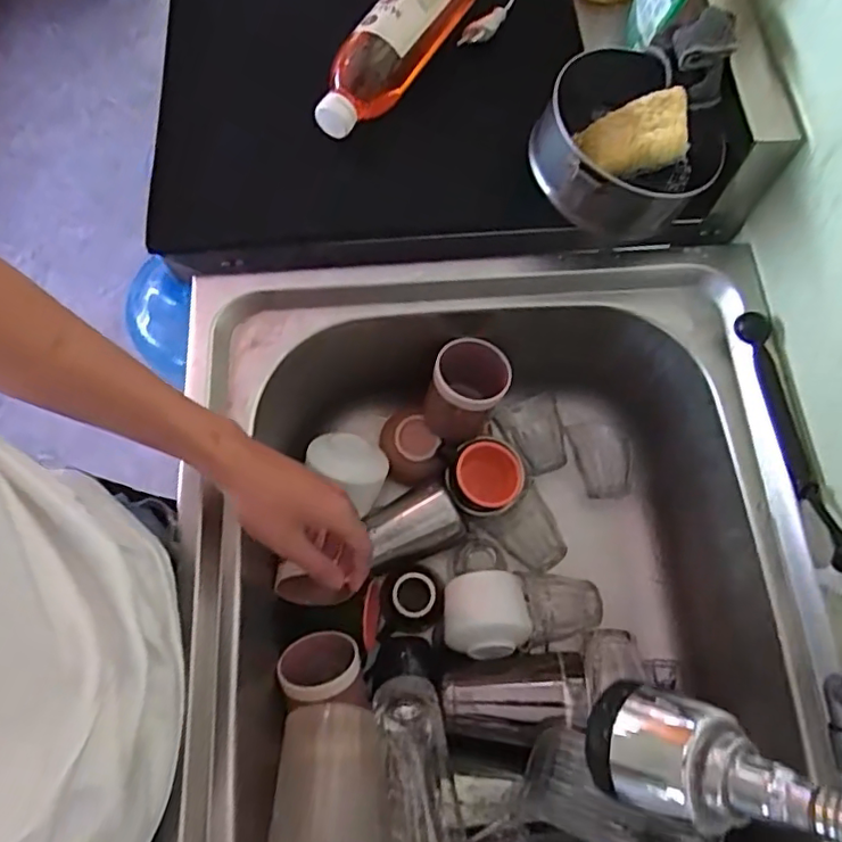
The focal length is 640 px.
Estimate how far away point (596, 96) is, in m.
0.474
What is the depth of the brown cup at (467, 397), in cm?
61.0
